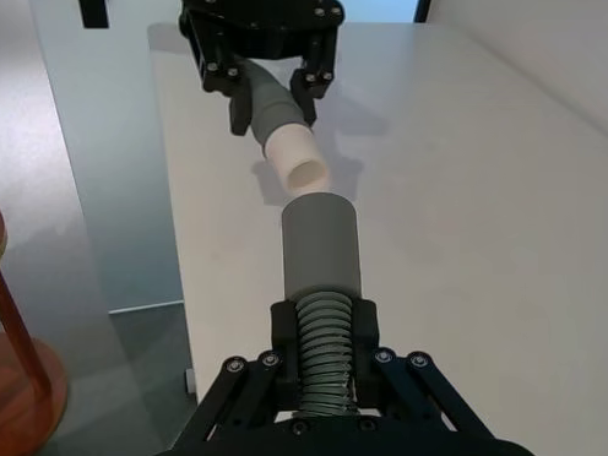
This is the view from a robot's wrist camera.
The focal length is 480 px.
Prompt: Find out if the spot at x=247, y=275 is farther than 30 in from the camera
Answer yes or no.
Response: no

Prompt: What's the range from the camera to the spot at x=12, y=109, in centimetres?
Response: 223.9 cm

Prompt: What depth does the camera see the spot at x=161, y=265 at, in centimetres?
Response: 126.1 cm

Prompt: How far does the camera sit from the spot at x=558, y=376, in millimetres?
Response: 292 mm

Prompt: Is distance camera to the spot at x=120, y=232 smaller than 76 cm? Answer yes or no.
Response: no

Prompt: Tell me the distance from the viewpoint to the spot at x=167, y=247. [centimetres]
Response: 122.1 cm

